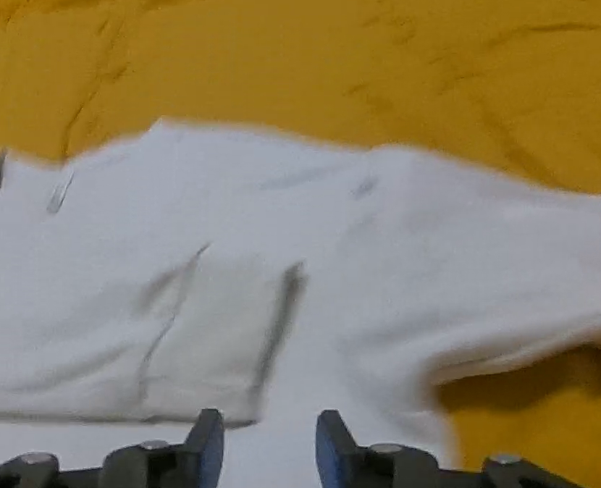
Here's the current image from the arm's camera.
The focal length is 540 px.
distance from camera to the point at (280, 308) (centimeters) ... 25.3
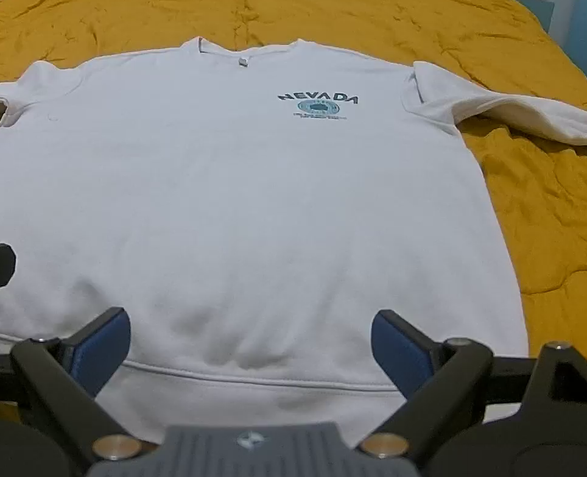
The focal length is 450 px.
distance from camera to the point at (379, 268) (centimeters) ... 29.0
